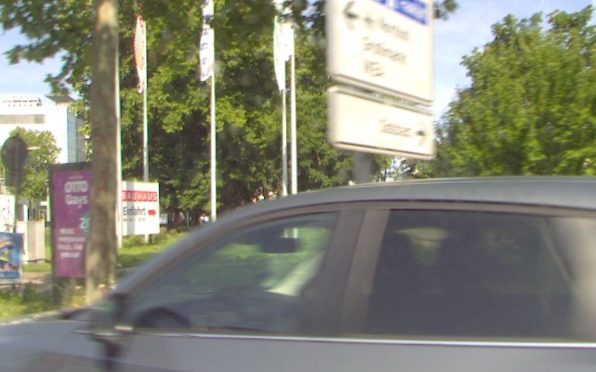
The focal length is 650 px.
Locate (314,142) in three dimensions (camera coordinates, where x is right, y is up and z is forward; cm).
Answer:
(98, 242, 3885)

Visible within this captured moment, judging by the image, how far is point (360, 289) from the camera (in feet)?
6.39

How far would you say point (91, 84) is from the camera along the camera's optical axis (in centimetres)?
796

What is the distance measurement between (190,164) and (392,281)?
48.8 metres

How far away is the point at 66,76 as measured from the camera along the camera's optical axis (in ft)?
28.3

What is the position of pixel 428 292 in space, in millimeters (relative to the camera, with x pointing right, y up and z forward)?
(452, -355, 2245)

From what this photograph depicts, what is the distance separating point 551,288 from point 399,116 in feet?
16.1

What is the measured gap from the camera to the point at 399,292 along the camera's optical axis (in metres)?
2.17

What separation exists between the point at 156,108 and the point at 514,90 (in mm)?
36827

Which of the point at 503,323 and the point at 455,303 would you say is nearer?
the point at 455,303

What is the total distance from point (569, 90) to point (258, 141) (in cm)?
3447

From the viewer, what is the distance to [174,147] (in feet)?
181

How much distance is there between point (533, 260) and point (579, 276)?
0.13 m

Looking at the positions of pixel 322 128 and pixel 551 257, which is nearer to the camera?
pixel 551 257

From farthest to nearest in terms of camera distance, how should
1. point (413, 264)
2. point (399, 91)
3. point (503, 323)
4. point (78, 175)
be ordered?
1. point (78, 175)
2. point (399, 91)
3. point (503, 323)
4. point (413, 264)

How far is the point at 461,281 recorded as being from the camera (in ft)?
8.99

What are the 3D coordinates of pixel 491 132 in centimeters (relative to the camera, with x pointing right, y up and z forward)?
(355, 92, 1214)

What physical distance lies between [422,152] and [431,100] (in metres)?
0.56

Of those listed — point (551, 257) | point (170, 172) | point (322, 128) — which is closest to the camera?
point (551, 257)

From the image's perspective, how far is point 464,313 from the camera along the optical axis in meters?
2.66

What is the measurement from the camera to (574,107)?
38.1 feet

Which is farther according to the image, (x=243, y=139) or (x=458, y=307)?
(x=243, y=139)

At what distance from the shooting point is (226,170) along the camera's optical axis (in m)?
46.2
